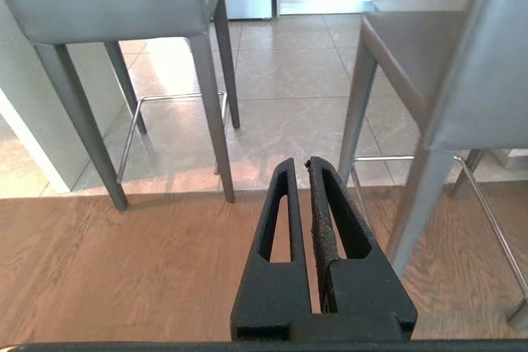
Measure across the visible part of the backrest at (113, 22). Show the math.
Real span ≈ 36.7 cm
Endpoints: (17, 22), (209, 22)
Span in the image = 209 - 17 = 192 px
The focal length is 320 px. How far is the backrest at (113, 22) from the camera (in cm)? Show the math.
Depth = focal length · real span / span in the image = 320 · 36.7 / 192 = 61.2 cm
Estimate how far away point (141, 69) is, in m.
1.70
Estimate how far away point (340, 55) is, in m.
1.82
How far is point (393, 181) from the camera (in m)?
1.07
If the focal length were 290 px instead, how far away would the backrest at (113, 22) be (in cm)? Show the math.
Depth = focal length · real span / span in the image = 290 · 36.7 / 192 = 55.4 cm
